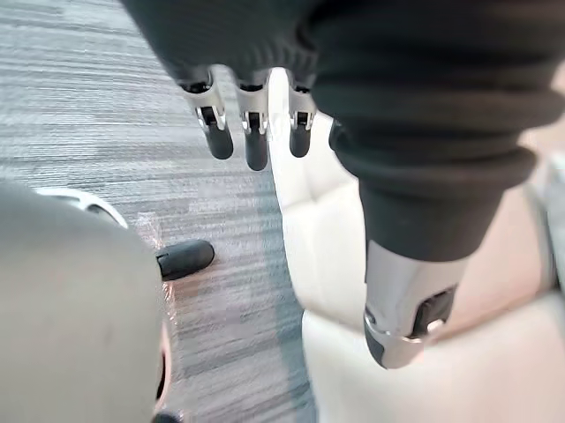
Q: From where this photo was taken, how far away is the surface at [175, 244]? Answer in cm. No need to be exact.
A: The camera is 56 cm from the surface at [175, 244].
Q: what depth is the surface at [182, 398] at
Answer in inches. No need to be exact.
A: Close to 20 in.
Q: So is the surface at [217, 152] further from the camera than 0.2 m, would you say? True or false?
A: false
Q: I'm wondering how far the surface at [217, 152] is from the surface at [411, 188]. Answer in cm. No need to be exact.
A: Looks like 14 cm.
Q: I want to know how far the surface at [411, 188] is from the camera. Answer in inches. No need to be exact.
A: I'd estimate 2 in.
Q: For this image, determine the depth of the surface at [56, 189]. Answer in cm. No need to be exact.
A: It's about 51 cm away.
